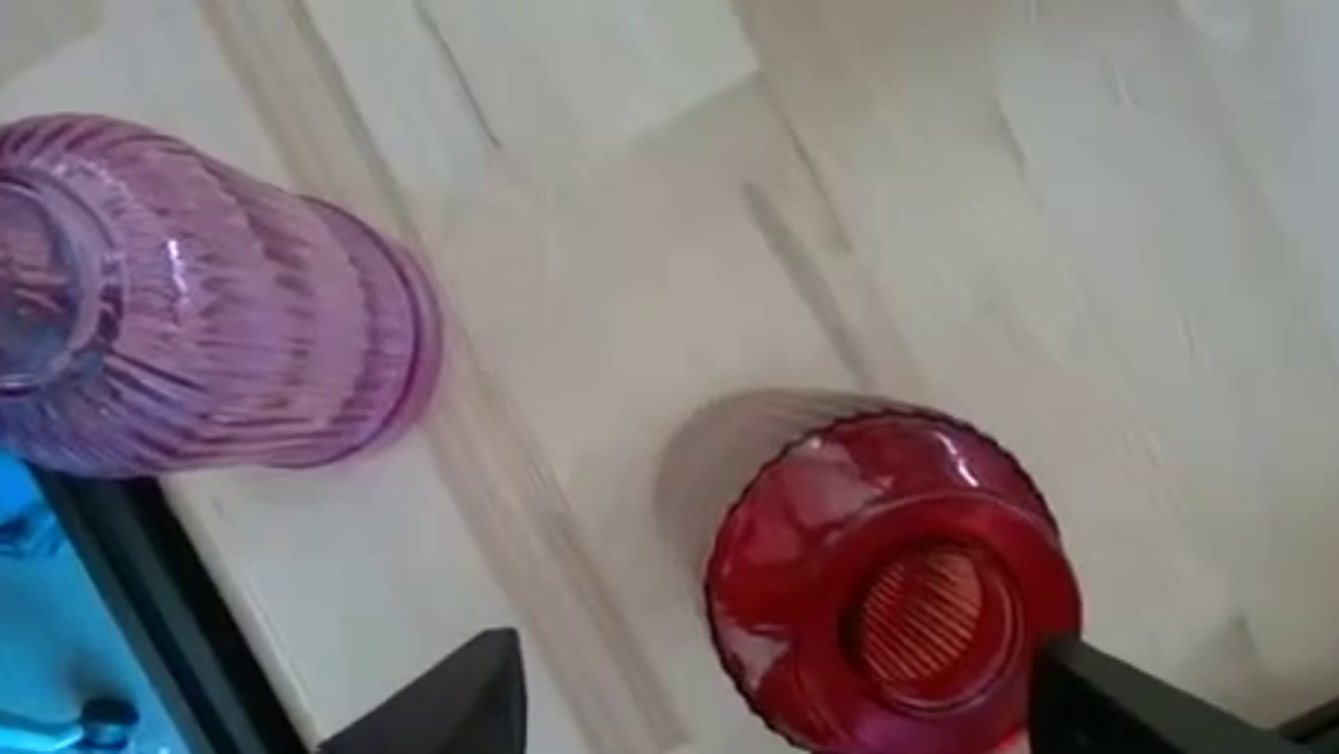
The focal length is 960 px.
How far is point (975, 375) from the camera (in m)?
0.24
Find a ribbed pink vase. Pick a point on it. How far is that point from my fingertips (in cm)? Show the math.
Where the fingertips would meet: pixel (804, 681), depth ≈ 10.9 cm
Ribbed pink vase: pixel (157, 316), depth ≈ 14.6 cm
Forward = object depth - fingertip depth = 14.6 - 10.9 = 3.7 cm
Right of the fingertips ≈ -9.6 cm
Down from the fingertips ≈ -4.9 cm
Distance = √(forward² + right² + down²) = √(3.7² + (-9.6)² + (-4.9)²) = 11.4 cm
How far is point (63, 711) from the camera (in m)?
1.12
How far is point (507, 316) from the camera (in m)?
0.24
